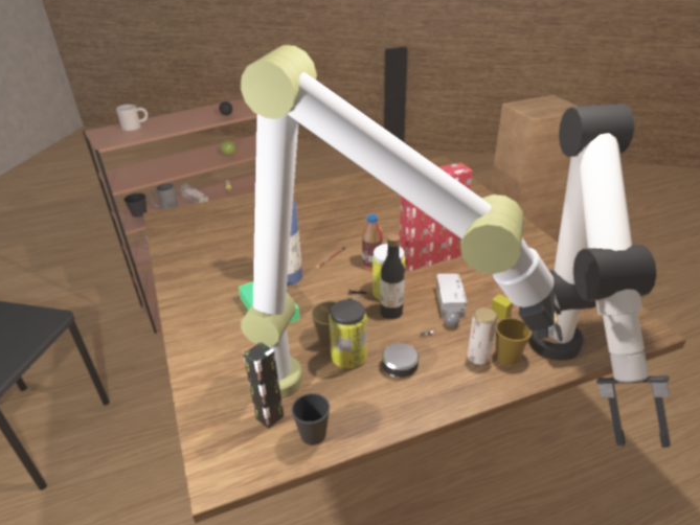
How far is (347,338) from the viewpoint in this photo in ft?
3.877

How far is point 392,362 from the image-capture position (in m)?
1.207

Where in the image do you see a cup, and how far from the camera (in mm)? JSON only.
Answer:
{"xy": [310, 413], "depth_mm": 1095}

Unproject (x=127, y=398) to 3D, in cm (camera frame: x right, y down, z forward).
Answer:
(-89.7, 55.1, 216.2)

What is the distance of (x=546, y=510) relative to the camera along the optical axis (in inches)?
67.63

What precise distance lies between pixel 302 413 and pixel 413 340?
0.360m

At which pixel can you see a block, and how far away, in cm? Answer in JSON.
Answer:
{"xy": [501, 306], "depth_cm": 135.1}

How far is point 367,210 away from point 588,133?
0.937 m

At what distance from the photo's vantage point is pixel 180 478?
6.090 feet

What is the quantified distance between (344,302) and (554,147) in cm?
135.1

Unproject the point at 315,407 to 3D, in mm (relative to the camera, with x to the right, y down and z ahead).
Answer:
(-70, 296, 1088)

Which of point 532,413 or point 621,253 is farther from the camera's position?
point 532,413

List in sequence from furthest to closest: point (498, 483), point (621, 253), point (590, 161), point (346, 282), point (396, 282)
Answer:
point (498, 483)
point (346, 282)
point (396, 282)
point (590, 161)
point (621, 253)

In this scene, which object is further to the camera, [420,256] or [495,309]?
[420,256]

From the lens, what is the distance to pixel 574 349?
4.031 feet

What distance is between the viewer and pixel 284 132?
832 mm

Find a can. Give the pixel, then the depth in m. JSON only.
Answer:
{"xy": [400, 360], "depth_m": 1.211}

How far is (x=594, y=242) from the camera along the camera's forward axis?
3.143 feet

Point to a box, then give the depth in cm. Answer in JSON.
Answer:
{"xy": [450, 294], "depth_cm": 137.7}

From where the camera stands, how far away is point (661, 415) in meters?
0.927

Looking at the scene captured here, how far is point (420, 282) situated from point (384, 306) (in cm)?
18.7
